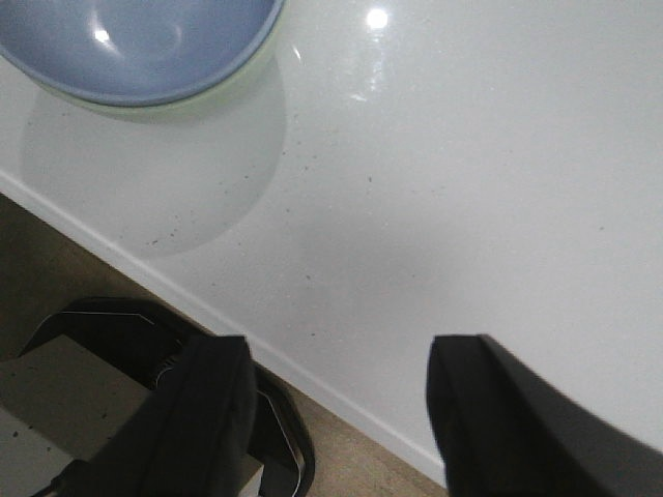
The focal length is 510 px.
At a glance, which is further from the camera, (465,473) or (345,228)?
(345,228)

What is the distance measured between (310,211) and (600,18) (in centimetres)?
20.2

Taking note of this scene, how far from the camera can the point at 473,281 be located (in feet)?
0.880

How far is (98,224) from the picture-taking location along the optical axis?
272mm

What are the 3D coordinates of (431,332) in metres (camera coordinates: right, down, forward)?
(0.053, 0.050, 0.263)

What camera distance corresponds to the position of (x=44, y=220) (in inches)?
10.81

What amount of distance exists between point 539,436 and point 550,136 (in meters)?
0.240

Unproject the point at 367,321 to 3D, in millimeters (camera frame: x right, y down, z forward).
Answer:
(20, 44, 264)

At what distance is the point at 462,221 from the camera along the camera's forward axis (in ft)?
0.898

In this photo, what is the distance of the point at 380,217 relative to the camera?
27.3cm

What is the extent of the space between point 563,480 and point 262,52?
0.204 metres

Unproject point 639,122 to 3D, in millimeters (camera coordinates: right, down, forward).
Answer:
(172, -63, 284)

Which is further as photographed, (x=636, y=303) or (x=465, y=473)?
(x=636, y=303)

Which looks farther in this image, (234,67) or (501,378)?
(234,67)

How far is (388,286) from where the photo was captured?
267mm

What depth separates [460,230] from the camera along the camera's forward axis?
27.3 centimetres

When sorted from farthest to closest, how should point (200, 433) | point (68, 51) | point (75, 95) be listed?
point (68, 51) > point (75, 95) > point (200, 433)

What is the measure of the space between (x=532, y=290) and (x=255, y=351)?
0.147m

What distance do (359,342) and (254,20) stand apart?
0.172 m

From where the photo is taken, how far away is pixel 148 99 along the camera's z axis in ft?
0.709

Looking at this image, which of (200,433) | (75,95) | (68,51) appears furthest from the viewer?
(68,51)

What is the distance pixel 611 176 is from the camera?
279 millimetres

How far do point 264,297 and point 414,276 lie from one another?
3.13 inches
